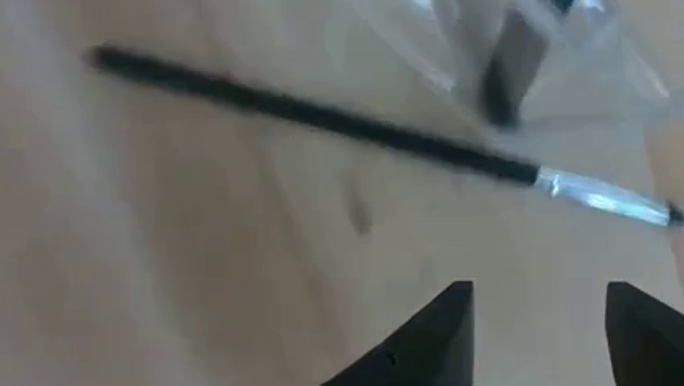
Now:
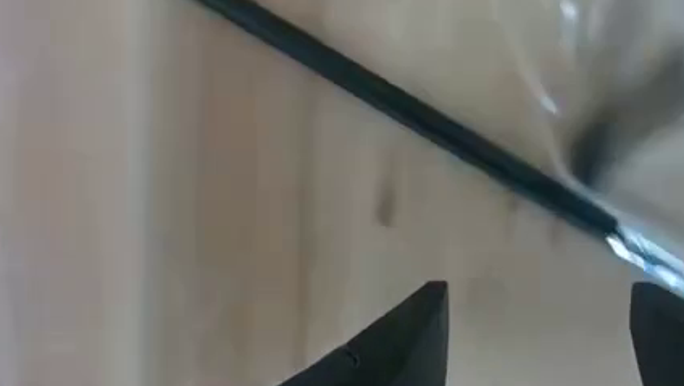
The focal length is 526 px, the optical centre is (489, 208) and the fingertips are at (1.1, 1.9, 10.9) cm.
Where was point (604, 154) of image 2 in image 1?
[508, 99]
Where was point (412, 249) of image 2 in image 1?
[399, 248]
